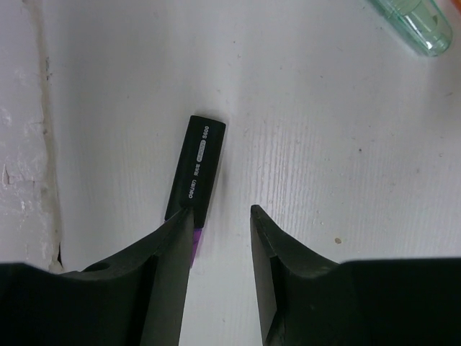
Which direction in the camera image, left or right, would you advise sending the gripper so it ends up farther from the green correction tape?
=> Left.
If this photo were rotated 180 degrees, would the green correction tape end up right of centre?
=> No.
